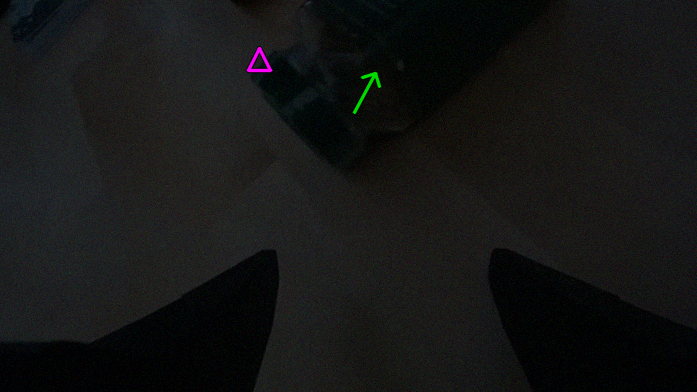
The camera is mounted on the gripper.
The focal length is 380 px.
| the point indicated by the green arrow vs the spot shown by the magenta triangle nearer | The point indicated by the green arrow. |
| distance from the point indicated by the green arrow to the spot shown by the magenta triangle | 10.0 cm. |
